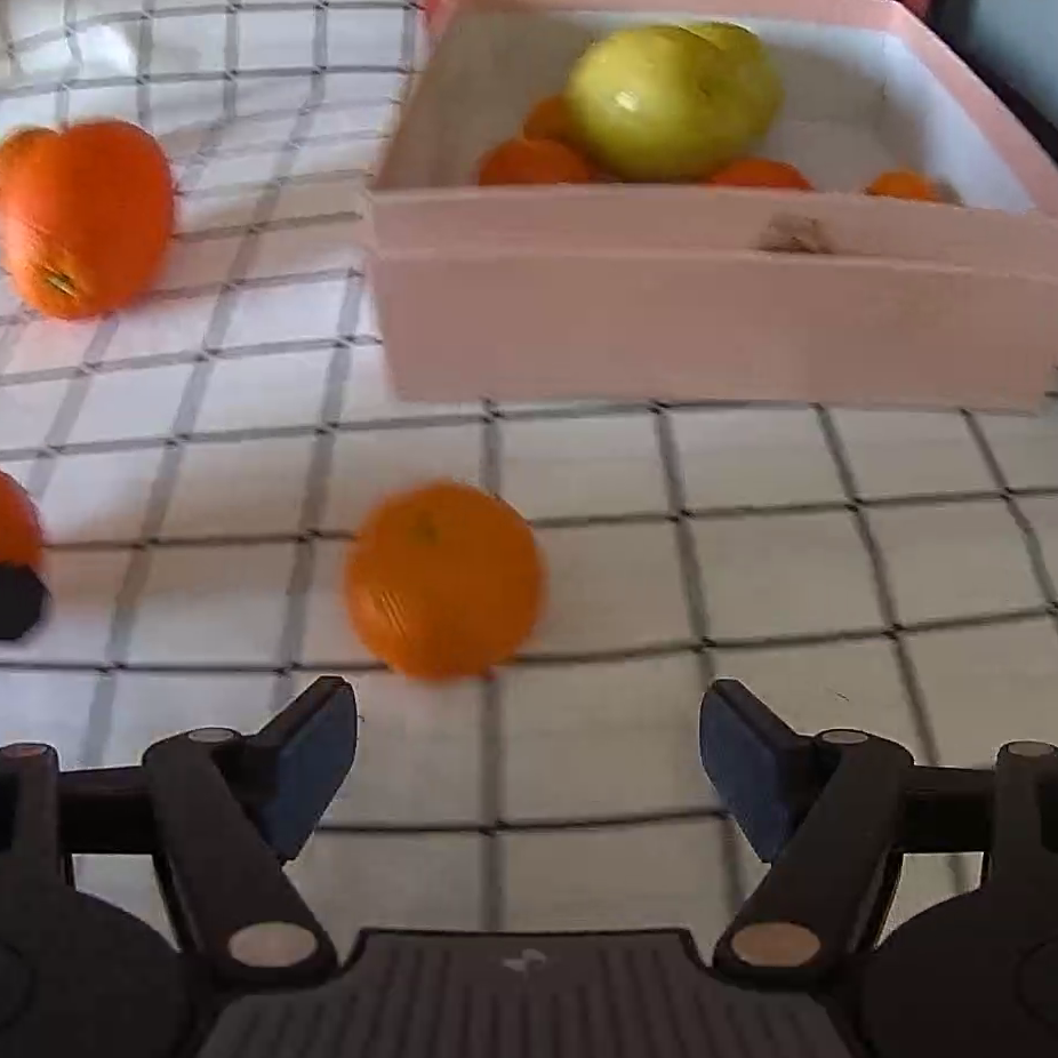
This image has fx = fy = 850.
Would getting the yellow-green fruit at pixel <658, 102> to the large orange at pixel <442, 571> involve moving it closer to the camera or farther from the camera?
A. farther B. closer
B

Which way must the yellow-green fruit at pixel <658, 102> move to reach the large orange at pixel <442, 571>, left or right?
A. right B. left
B

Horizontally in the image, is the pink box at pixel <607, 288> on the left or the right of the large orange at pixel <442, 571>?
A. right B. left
A

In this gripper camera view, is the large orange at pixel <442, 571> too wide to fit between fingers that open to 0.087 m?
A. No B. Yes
A

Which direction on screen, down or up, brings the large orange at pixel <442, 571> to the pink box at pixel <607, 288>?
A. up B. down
A

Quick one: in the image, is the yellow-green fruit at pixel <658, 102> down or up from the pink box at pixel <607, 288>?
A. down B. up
B

